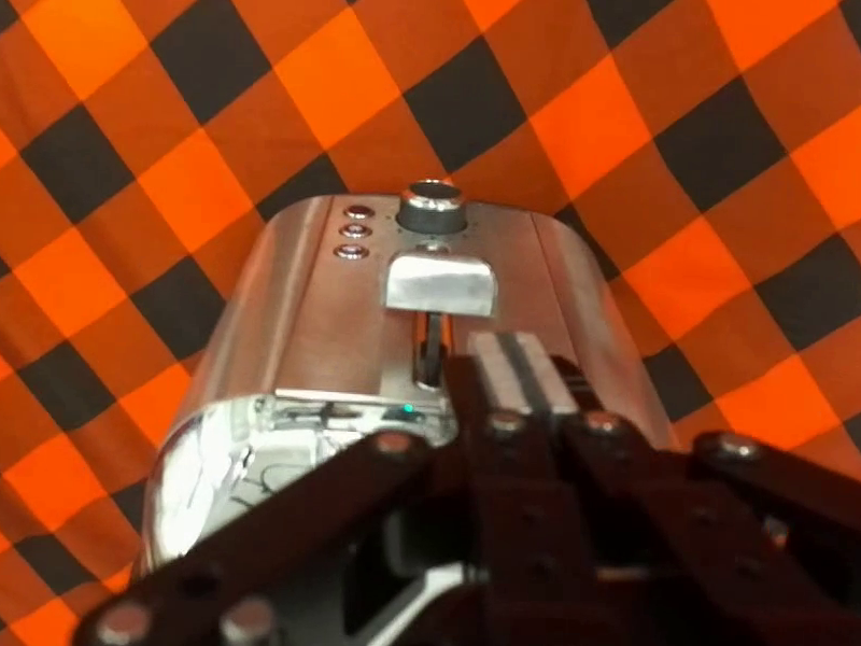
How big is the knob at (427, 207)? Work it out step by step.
Real span: about 2.3 cm
Edges: (399, 207), (463, 207)
Apparent span = 463 - 399 = 64 px
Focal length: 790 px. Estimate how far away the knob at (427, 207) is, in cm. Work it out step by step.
Distance from the camera = focal length * real span / apparent span = 790 * 2.3 / 64 = 28.4 cm
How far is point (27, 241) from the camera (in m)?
0.37
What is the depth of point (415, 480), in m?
0.12
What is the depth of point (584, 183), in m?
0.33
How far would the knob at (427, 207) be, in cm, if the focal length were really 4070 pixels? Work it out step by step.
Distance from the camera = focal length * real span / apparent span = 4070 * 2.3 / 64 = 146.3 cm
